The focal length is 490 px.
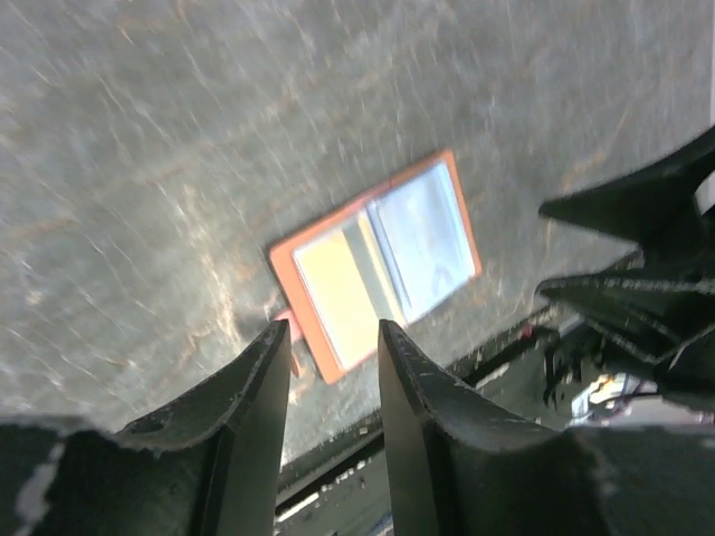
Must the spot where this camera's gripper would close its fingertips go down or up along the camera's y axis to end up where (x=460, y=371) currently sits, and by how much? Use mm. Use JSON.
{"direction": "down", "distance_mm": 69}

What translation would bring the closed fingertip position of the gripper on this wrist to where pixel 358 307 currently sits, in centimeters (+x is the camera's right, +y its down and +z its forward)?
(0.8, 0.7, 17.5)

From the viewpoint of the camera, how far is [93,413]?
245 millimetres

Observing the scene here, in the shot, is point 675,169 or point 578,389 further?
point 578,389

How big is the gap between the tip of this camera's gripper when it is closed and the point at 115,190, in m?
0.153

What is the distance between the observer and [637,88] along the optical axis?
498 millimetres

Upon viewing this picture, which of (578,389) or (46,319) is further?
(578,389)

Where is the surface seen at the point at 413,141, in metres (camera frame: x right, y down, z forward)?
(0.039, -0.088, 0.340)

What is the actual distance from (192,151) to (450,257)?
199 millimetres

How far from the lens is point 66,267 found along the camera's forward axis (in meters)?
0.228

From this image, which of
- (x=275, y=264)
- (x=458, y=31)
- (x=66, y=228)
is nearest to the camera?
(x=66, y=228)

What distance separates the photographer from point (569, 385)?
19.24 inches

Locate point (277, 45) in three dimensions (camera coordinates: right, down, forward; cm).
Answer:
(-4.5, -12.6, 27.2)

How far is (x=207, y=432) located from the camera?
2.54 inches

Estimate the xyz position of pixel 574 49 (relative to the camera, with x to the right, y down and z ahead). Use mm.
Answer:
(190, -191, 429)

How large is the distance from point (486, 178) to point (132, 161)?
0.863ft

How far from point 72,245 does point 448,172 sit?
0.799ft

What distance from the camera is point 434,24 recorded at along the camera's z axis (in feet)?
1.096

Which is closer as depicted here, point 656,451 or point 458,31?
point 656,451

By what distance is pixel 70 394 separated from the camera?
0.778 feet

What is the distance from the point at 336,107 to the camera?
30.0 centimetres

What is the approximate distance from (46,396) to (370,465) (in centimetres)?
22.6

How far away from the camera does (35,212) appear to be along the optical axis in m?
0.217

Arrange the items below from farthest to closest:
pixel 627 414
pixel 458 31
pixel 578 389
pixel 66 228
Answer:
pixel 627 414
pixel 578 389
pixel 458 31
pixel 66 228

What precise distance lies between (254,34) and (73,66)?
0.094m

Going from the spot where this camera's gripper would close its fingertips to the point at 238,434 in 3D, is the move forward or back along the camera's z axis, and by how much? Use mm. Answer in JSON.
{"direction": "back", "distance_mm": 80}

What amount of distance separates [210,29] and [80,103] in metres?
0.076
